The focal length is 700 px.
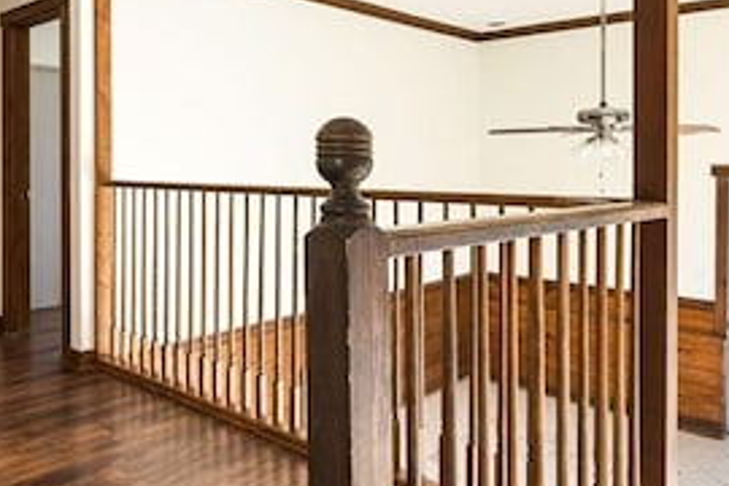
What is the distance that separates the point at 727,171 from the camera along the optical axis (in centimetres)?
558

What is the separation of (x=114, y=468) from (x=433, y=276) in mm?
3843

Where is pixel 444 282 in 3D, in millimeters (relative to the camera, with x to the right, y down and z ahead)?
(131, 56, 1211)

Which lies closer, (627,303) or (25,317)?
(627,303)

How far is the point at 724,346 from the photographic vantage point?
5.73 meters

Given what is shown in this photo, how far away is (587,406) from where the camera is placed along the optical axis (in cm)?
175

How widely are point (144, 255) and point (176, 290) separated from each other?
431 mm

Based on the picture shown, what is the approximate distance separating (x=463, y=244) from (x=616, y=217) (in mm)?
620

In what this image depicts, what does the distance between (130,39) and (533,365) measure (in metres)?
3.41

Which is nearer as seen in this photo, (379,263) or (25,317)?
(379,263)

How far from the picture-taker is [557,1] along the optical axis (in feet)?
17.9

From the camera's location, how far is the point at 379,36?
578cm

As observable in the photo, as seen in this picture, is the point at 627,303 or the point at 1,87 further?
the point at 1,87

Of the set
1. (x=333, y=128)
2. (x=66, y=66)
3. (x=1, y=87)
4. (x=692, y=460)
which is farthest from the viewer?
(x=692, y=460)

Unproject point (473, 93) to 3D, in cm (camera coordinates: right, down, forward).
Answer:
(108, -155, 694)

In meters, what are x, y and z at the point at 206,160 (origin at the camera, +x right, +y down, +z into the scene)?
(-1.06, -0.57, 4.56)

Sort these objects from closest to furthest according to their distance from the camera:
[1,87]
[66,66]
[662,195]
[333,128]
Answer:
1. [333,128]
2. [662,195]
3. [66,66]
4. [1,87]

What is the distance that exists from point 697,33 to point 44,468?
543cm

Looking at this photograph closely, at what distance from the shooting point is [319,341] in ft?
3.27

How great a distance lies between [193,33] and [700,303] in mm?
4449

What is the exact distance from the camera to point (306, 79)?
205 inches

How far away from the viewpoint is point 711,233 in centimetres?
572

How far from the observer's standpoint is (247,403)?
10.5ft
